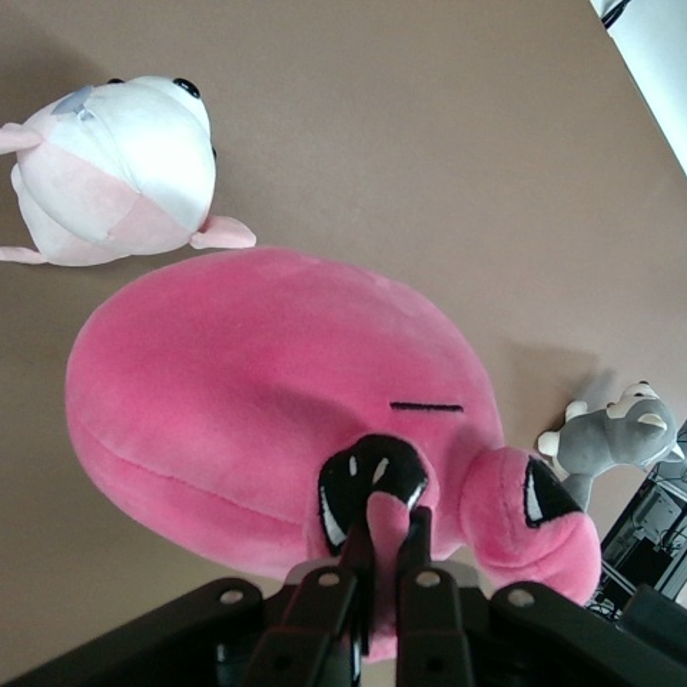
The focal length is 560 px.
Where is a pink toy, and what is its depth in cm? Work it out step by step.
Location: (268, 397)
Edges: (66, 395), (501, 431)
Size in the image = sqrt((501 - 66)^2 + (431 - 395)^2) = 436 px
Physical size ≈ 15.6 cm
Distance from the camera = focal length * physical size / size in the image = 560 * 15.6 / 436 = 20.0 cm
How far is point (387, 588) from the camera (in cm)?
13.1
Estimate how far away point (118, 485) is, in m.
0.185
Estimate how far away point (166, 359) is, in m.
0.194
